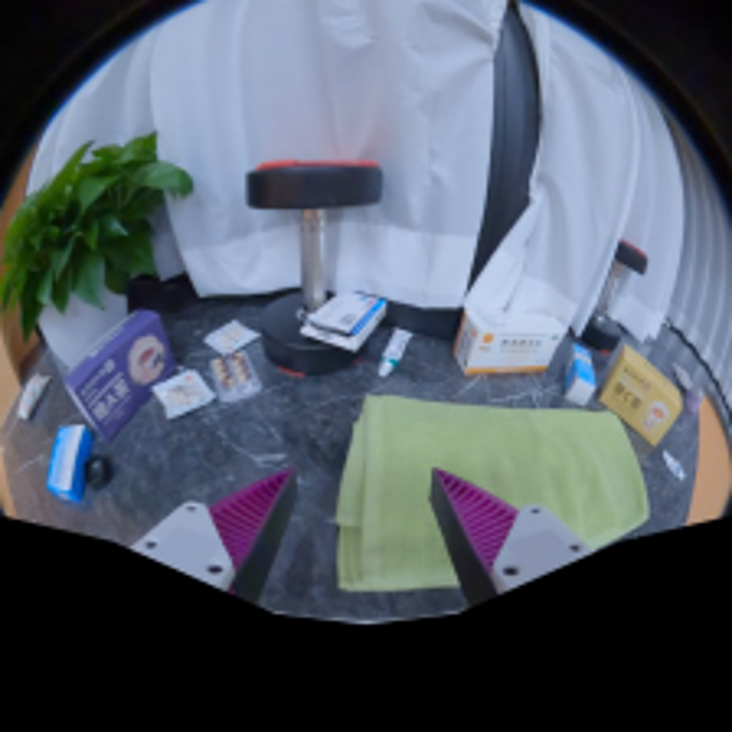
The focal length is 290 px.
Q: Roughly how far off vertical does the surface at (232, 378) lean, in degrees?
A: 88 degrees
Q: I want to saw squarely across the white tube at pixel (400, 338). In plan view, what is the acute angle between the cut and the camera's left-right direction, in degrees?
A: 14 degrees
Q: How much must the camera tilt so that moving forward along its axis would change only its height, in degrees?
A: 50 degrees
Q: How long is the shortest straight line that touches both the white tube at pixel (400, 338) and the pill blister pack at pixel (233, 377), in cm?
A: 16 cm
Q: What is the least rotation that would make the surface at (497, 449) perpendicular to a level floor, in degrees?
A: 90 degrees
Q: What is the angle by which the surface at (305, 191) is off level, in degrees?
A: 89 degrees
